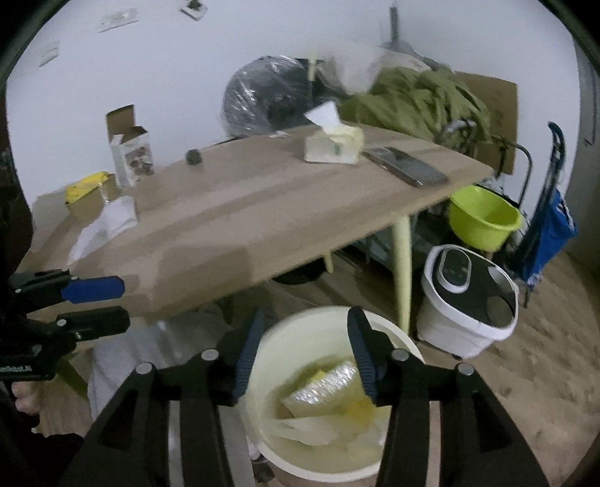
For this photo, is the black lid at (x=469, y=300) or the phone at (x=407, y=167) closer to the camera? The phone.
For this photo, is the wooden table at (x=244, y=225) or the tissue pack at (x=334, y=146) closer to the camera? The wooden table.
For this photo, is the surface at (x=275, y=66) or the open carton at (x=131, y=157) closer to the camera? The open carton at (x=131, y=157).
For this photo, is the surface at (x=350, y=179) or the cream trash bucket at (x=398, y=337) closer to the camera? The cream trash bucket at (x=398, y=337).
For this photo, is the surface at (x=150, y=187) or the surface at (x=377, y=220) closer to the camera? The surface at (x=377, y=220).
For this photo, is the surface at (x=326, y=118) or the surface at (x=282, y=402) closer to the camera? The surface at (x=282, y=402).
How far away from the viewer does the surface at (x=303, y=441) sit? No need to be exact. Around 22 cm.
